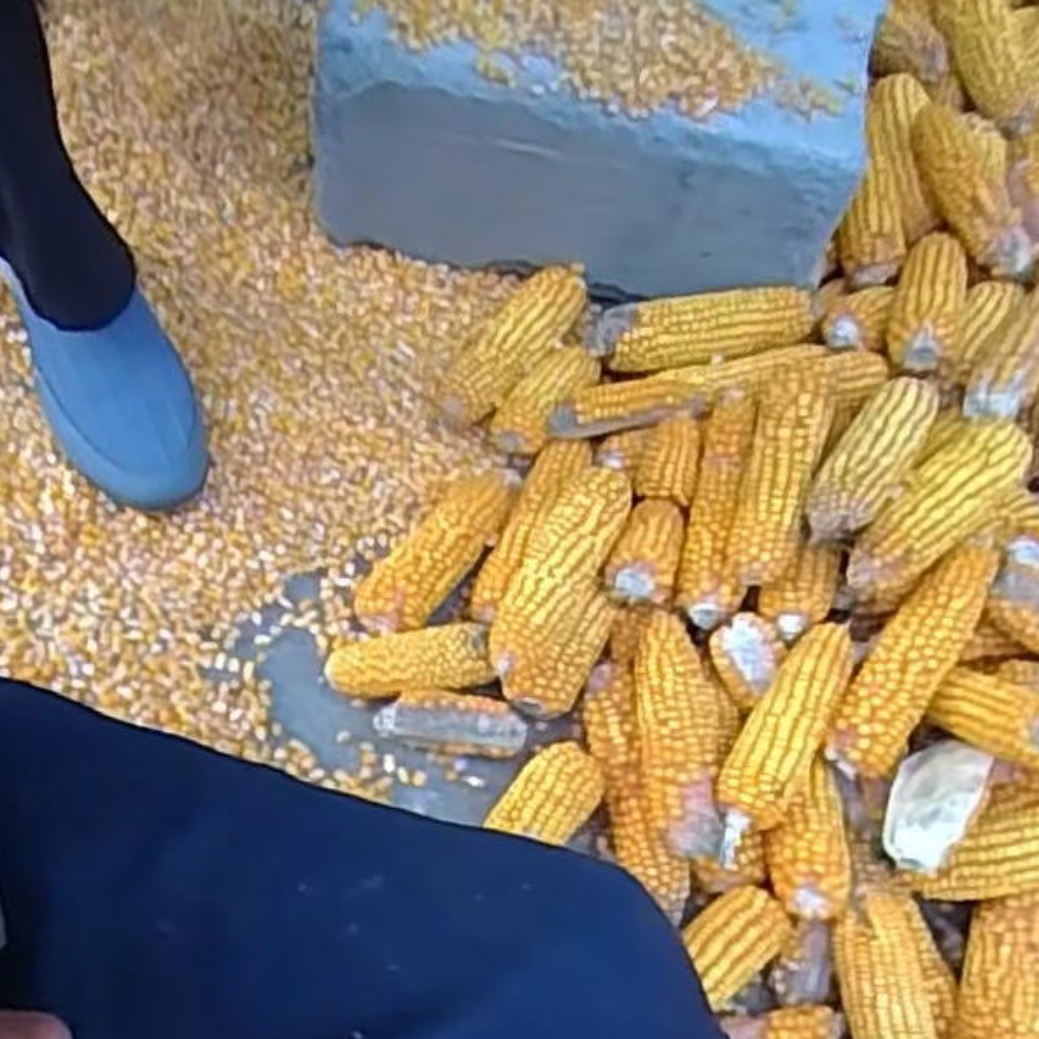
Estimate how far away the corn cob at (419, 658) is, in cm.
76.7
